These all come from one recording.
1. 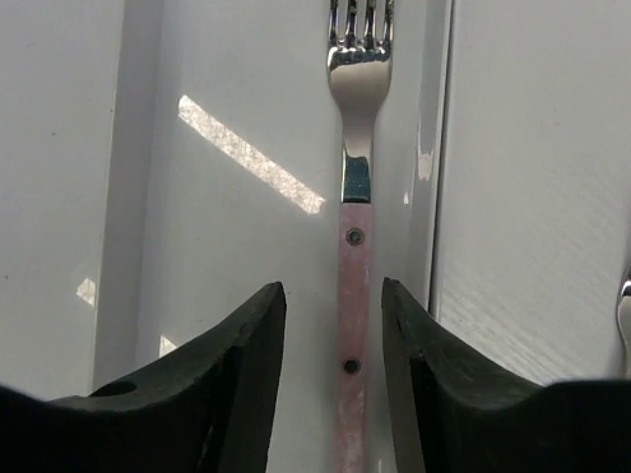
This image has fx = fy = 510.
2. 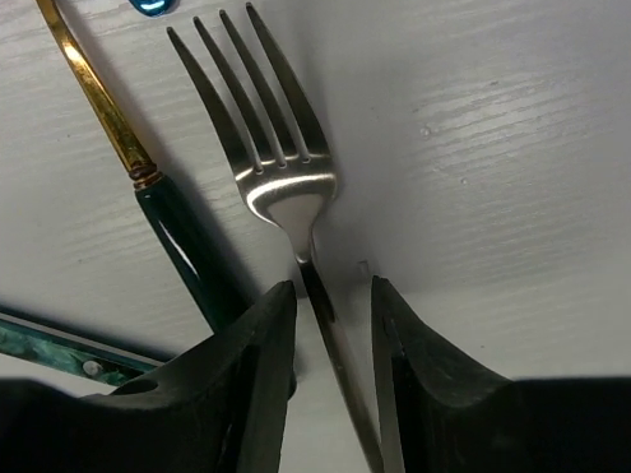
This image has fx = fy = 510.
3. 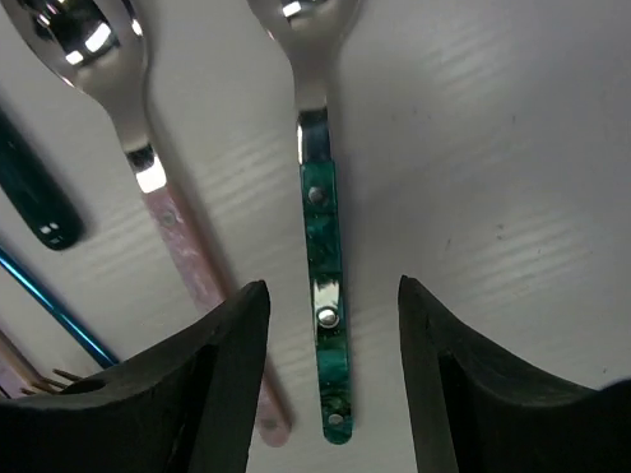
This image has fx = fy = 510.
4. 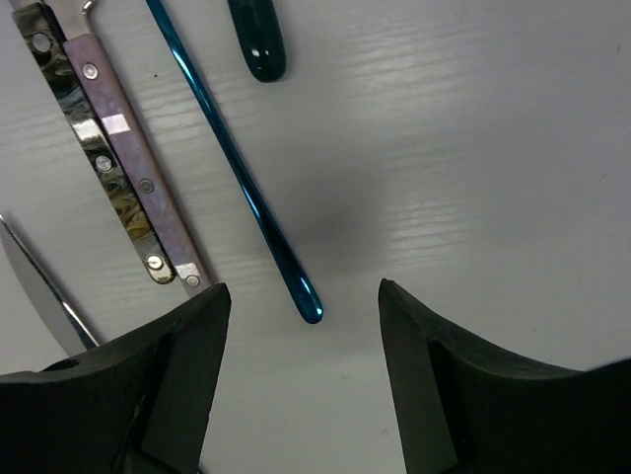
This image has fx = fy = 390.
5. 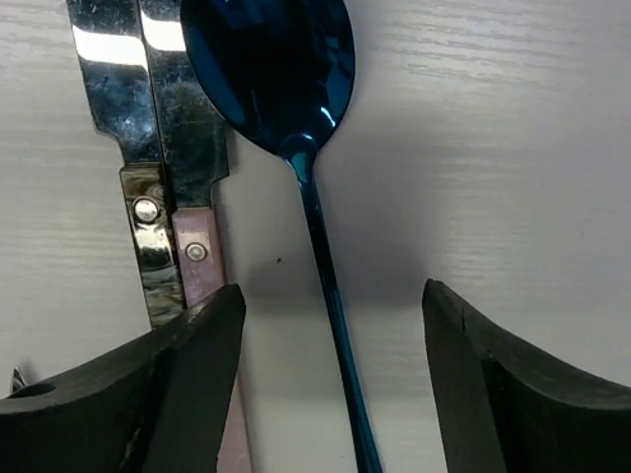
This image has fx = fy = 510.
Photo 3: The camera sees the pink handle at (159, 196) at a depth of 7 inches.
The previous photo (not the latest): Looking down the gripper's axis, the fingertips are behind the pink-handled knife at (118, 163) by 2 inches.
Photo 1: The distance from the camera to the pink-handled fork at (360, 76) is 7 inches.
